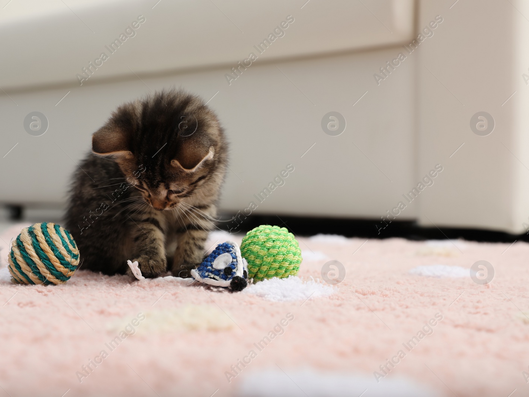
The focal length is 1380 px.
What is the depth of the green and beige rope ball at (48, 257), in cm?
112.1
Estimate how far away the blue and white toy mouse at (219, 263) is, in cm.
112.5
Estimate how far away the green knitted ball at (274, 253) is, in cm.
114.9
